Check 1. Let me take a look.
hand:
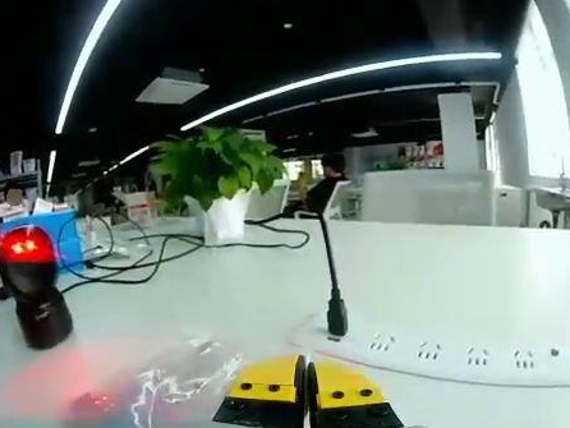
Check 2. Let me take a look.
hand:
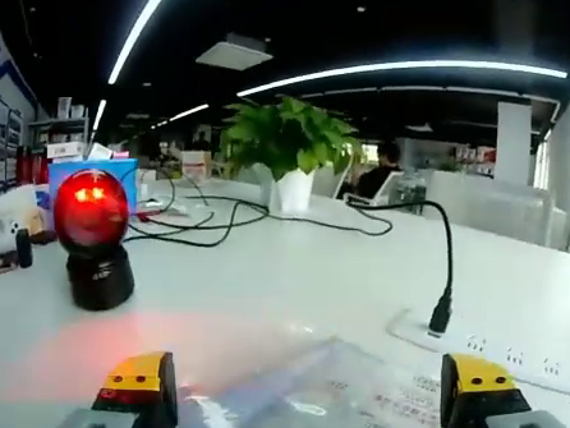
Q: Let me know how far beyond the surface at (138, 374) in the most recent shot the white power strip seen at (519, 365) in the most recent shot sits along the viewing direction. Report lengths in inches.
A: 2.3 in
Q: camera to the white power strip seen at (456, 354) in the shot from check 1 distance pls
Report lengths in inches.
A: 6.3 in
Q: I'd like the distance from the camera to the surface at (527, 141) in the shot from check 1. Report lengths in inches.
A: 96.3 in
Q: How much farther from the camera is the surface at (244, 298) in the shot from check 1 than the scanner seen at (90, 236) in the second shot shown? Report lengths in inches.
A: 4.7 in
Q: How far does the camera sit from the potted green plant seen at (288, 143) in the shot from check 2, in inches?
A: 24.8 in
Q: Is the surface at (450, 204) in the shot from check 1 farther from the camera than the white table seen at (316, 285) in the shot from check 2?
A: Yep
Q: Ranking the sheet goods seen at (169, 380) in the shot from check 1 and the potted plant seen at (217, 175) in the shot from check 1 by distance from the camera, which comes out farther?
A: The potted plant
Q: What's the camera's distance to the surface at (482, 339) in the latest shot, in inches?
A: 7.2 in
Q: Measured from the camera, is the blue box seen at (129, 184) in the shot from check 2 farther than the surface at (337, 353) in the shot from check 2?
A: Yep
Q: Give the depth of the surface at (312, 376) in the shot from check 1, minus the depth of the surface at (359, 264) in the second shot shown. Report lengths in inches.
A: -11.4 in
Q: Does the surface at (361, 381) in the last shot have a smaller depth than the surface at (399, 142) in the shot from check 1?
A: Yep
